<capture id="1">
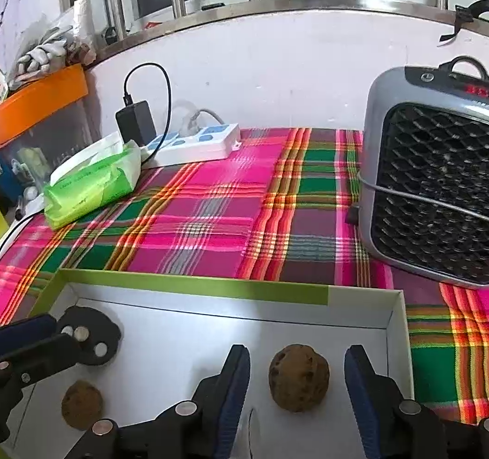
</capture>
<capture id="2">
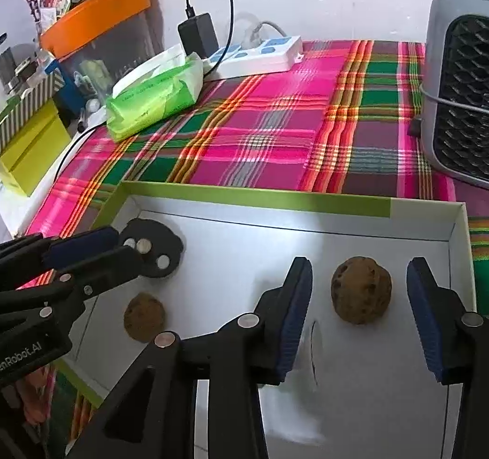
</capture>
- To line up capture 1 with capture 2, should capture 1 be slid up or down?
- Up
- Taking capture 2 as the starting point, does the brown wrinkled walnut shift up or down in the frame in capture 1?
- Down
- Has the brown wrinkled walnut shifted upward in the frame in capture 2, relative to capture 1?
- Yes
